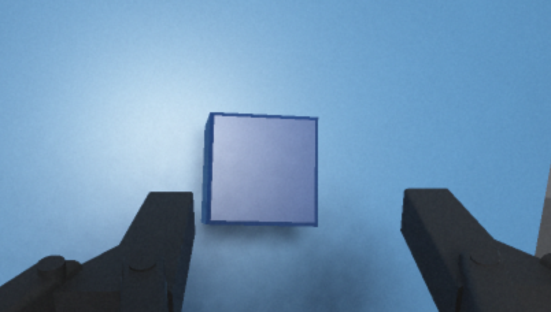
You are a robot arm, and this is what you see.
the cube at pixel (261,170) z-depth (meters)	0.165
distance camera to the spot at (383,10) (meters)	0.213
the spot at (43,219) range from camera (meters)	0.185
